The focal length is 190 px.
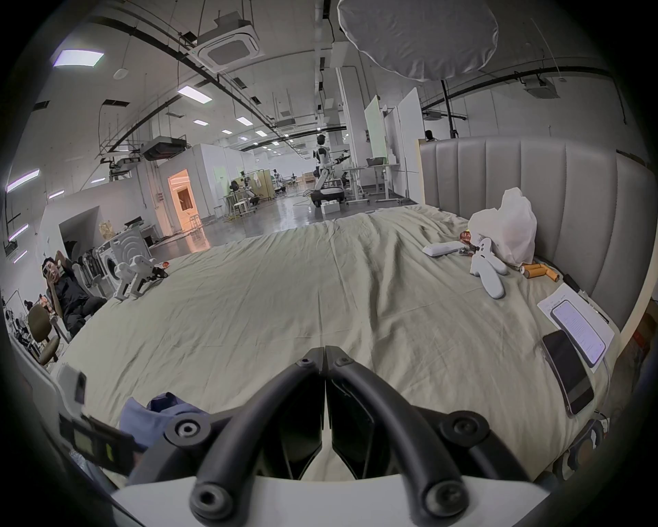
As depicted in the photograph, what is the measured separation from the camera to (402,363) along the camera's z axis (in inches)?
9.78

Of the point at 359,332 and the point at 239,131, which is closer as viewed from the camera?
the point at 359,332

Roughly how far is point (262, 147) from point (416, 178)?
5.901m

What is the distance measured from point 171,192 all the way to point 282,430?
8.293 m

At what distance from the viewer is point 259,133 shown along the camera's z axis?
19.462 ft

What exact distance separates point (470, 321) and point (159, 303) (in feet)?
2.952

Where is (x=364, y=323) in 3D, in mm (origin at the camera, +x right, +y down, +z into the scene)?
(63, 106, 333)

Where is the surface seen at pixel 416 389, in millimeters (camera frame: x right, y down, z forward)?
(115, 166, 207)

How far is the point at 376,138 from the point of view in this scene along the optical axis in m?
3.415

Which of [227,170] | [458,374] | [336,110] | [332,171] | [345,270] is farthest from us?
[227,170]

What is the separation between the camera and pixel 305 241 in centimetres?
78.4

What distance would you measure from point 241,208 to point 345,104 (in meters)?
4.374

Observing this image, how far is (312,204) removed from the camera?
14.995 feet

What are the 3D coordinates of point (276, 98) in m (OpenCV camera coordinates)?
(-1.972, -6.192, 5.404)

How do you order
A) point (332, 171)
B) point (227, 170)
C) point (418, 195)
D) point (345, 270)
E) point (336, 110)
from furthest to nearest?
point (227, 170), point (336, 110), point (332, 171), point (418, 195), point (345, 270)

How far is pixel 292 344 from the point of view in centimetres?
31.9

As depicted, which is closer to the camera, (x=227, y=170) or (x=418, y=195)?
(x=418, y=195)

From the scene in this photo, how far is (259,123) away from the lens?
5742 mm

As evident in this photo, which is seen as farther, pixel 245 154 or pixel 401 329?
pixel 245 154

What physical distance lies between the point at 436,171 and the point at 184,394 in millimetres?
1171

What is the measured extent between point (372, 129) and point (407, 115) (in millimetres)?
1465

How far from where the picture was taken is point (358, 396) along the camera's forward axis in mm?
65

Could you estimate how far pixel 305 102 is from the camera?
18.264ft
